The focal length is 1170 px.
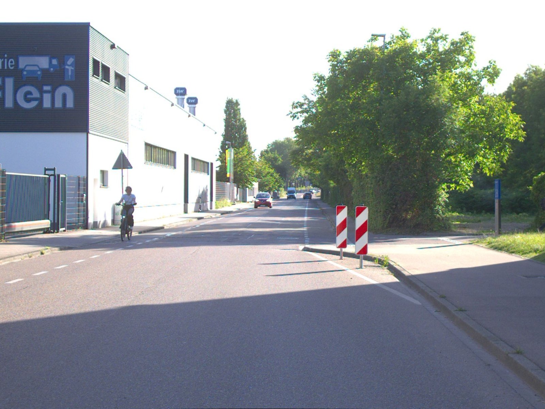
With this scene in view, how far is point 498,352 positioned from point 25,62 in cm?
3796

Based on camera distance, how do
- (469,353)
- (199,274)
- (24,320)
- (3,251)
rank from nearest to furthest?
(469,353), (24,320), (199,274), (3,251)

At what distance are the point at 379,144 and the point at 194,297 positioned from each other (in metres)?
32.5

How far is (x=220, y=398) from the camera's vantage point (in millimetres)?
8922

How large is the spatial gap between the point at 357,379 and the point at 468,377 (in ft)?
3.23

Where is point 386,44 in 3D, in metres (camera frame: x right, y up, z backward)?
(5.09, 7.09, -52.13)

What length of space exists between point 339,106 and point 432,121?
5.33 meters

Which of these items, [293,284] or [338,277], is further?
[338,277]

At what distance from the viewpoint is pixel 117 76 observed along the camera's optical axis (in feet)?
168

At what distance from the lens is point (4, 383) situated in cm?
943

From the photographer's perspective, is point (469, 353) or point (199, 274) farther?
point (199, 274)

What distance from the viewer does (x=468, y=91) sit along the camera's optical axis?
52573 millimetres

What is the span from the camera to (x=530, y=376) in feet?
32.4

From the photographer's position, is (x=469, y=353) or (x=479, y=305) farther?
(x=479, y=305)

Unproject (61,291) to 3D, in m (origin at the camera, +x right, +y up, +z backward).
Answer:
(-3.26, -1.34, -18.01)

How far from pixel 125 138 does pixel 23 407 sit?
45436 mm

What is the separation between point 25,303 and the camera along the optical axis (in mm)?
16149

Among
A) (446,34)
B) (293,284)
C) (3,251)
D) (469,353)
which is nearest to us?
(469,353)

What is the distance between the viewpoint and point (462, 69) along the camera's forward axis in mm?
48566

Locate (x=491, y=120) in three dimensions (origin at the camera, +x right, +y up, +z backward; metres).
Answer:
(9.14, 3.47, -48.90)

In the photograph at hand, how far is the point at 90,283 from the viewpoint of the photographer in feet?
64.4

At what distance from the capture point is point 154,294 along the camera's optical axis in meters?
17.5

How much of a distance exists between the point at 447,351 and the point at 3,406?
497cm
